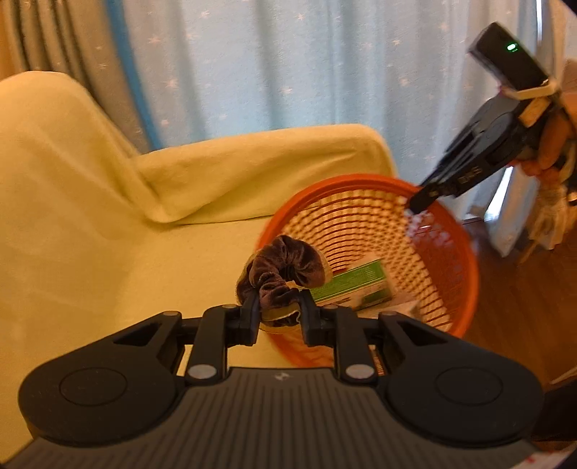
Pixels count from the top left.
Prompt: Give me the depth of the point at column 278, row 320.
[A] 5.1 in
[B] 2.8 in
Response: A

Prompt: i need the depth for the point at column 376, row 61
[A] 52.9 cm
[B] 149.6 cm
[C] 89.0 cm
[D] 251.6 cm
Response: A

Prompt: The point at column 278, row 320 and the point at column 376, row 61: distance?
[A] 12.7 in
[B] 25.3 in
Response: B

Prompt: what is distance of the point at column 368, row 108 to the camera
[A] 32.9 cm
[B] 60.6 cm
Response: B

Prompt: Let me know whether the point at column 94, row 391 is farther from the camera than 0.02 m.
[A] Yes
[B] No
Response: A

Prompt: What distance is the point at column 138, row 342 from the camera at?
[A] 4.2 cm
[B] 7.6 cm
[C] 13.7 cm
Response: B

